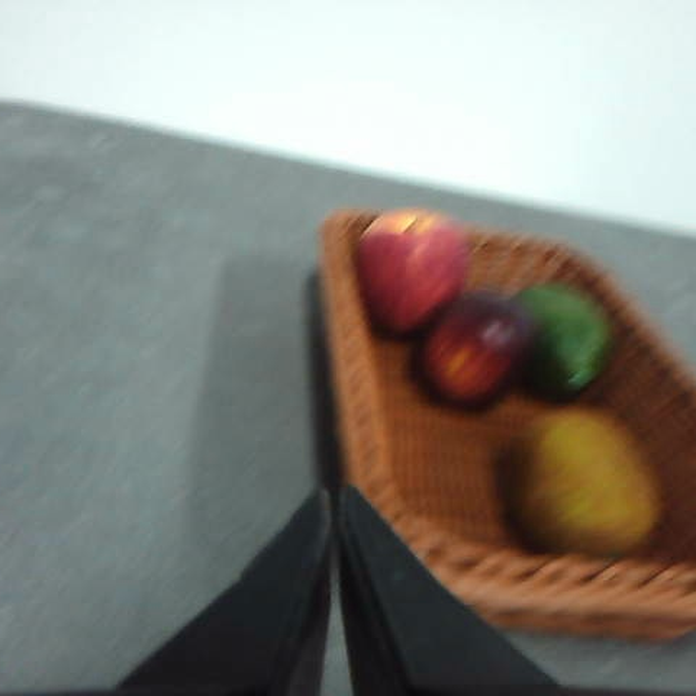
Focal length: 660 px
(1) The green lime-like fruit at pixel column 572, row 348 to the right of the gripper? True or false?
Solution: true
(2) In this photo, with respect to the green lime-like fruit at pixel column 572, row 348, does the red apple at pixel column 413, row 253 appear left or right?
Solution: left
